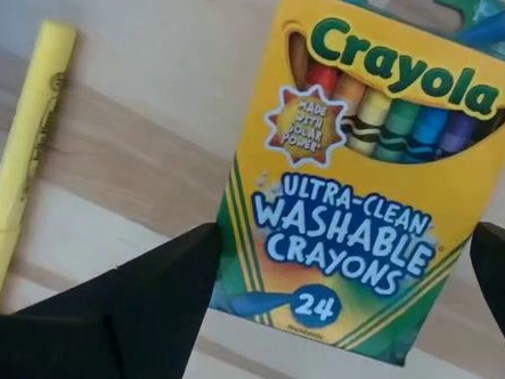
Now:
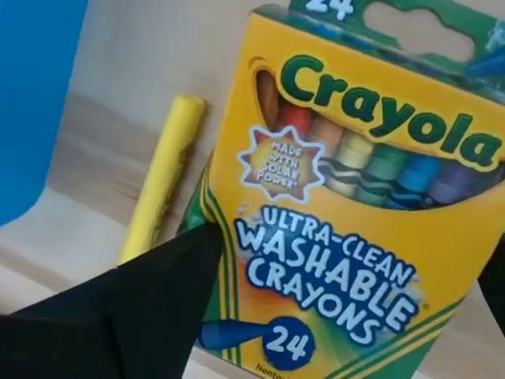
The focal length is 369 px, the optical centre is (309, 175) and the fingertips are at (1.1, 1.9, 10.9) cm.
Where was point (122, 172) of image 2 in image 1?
out of view
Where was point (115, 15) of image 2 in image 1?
out of view
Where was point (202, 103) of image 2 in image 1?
[73, 29]
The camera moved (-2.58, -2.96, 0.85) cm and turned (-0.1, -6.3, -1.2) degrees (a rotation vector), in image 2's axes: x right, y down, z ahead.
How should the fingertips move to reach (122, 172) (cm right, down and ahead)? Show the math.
In image 1: out of view, so can't triangulate
Estimated depth ≈ 12.3 cm
Right of the camera = (x - centre x) × depth / focal length = (122 - 309) × 12.3 / 369 = -6.2 cm
Down from the camera = (y - centre y) × depth / focal length = (172 - 175) × 12.3 / 369 = -0.1 cm
Offset = (right, down, depth) - fingertips = (-6.2, -0.1, 12.3) - (1.1, 1.9, 10.9) = (-7.3, -2.0, 1.4) cm
Is that point where the fingertips would close? no
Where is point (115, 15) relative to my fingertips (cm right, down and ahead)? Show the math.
In image 1: out of view, so can't triangulate
Estimated depth ≈ 10.7 cm
Right of the camera = (x - centre x) × depth / focal length = (115 - 309) × 10.7 / 369 = -5.6 cm
Down from the camera = (y - centre y) × depth / focal length = (15 - 175) × 10.7 / 369 = -4.6 cm
Offset = (right, down, depth) - fingertips = (-5.6, -4.6, 10.7) - (1.1, 1.9, 10.9) = (-6.7, -6.5, -0.2) cm
Is that point where the fingertips would close? no
